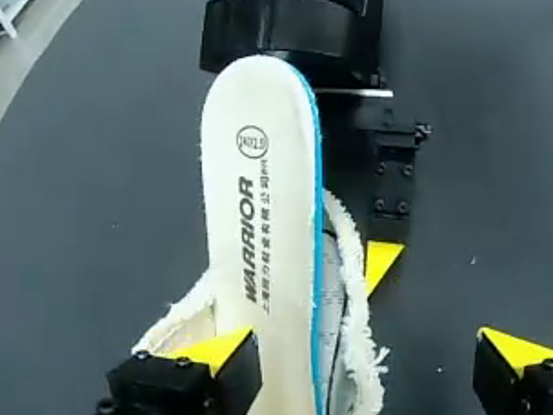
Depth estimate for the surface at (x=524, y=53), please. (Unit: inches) Approximately 10.9 in.
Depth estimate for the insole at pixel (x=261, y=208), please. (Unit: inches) Approximately 5.1 in.
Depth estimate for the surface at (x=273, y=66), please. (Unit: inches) Approximately 4.5 in.
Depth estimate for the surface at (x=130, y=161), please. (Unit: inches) Approximately 12.2 in.
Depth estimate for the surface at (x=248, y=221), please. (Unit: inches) Approximately 5.3 in.
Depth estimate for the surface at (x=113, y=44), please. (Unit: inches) Approximately 15.7 in.
